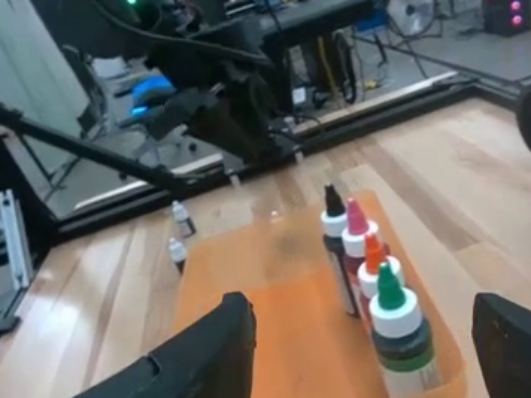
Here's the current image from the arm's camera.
Question: Which side edge of the image, right or left, would the white cap seen at <352, 252> reach if pushed sideways along the longest route out? Answer in JSON.
Answer: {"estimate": "left"}

Question: If this image were split down the middle into two tiles, which tile would hold the bottle seen at <401, 337>, right or left? Answer in JSON.
Answer: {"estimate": "right"}

